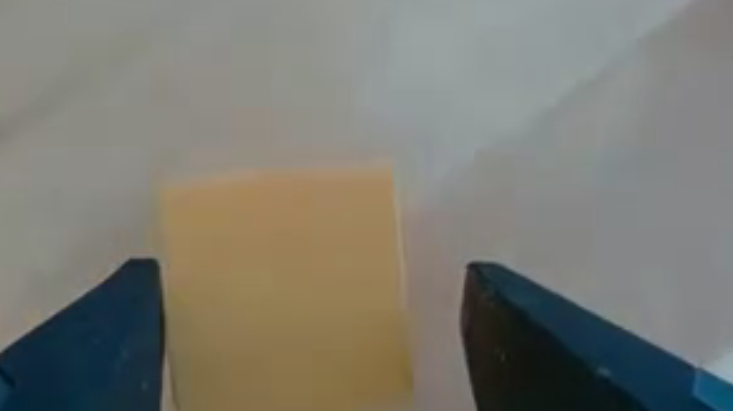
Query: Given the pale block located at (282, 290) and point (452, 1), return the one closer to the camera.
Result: pale block located at (282, 290)
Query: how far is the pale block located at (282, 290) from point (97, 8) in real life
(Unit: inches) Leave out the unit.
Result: 2.2
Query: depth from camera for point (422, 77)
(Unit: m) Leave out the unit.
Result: 0.135
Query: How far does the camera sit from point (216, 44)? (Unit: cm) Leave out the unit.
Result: 13.0
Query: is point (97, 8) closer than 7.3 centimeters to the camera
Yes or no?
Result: No
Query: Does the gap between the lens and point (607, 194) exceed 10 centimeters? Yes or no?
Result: Yes
